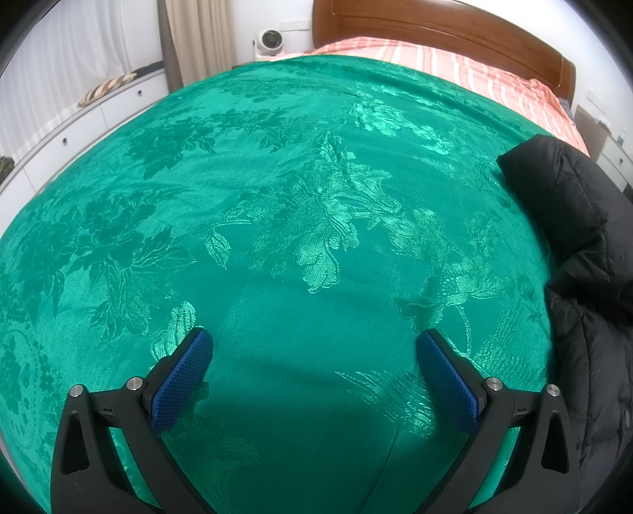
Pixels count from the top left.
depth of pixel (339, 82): 36.3 cm
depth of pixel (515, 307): 11.2 cm
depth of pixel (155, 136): 24.1 cm
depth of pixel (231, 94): 31.6 cm
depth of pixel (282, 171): 18.1 cm
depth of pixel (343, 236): 14.1 cm
